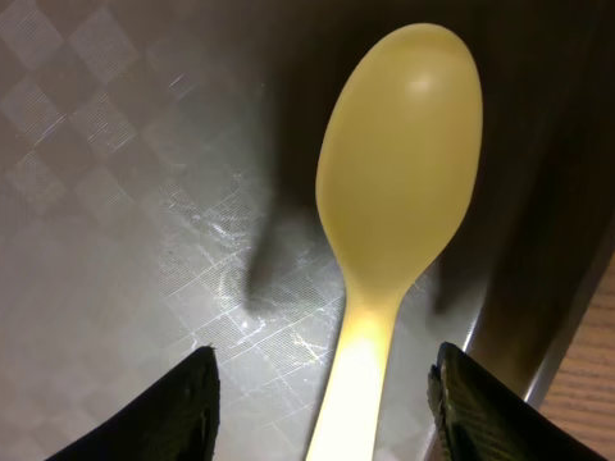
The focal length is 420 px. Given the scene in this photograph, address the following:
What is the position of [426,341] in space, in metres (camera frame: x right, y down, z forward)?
(0.032, 0.030, 0.112)

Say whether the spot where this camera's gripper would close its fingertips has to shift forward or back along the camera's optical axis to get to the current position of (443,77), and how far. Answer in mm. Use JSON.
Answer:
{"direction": "back", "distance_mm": 17}

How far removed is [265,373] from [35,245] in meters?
0.072

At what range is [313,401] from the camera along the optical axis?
0.401ft

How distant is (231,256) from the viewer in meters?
0.109

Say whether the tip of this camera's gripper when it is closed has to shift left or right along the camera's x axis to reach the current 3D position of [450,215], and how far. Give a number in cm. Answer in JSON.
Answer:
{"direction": "right", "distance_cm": 2.8}

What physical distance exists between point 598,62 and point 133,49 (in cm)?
10.2

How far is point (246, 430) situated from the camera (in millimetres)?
128

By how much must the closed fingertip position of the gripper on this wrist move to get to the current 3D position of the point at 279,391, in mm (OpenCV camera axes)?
(-10, 13, 27)

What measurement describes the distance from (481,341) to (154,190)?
0.308 ft

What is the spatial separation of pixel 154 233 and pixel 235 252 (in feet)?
0.071

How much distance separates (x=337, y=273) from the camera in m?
0.108

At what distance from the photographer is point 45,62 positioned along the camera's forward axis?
9.8cm

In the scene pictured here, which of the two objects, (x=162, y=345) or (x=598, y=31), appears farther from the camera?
(x=162, y=345)

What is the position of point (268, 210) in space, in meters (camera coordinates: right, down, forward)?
(-0.010, -0.005, 0.104)

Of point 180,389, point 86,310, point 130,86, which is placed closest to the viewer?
point 180,389

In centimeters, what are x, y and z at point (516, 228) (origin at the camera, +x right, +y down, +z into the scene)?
(5.1, 0.0, 9.9)

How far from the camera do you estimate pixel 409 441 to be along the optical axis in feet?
0.405

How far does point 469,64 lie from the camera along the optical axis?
8.0 cm

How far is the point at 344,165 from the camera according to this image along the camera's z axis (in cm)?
8.6

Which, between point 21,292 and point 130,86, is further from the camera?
point 21,292

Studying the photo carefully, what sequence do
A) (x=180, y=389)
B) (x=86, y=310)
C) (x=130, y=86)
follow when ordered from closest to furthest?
(x=180, y=389)
(x=130, y=86)
(x=86, y=310)

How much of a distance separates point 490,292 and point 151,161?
0.299 ft

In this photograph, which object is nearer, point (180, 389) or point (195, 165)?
point (180, 389)

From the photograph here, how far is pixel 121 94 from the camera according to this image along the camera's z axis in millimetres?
98

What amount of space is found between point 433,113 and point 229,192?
2.03 inches

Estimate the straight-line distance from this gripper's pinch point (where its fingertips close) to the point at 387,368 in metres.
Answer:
0.029
